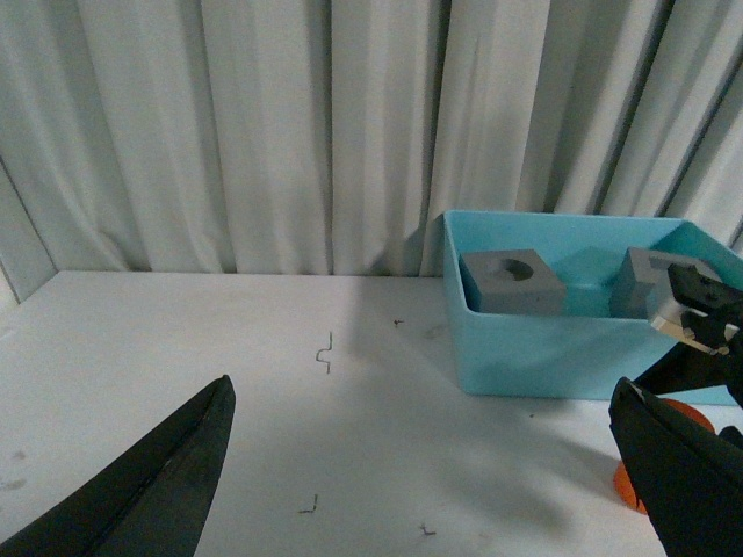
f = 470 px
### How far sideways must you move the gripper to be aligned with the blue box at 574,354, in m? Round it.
Right 0.18 m.

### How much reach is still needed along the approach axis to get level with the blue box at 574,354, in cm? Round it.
25 cm.

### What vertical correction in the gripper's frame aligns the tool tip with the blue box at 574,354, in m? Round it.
Down 0.20 m.

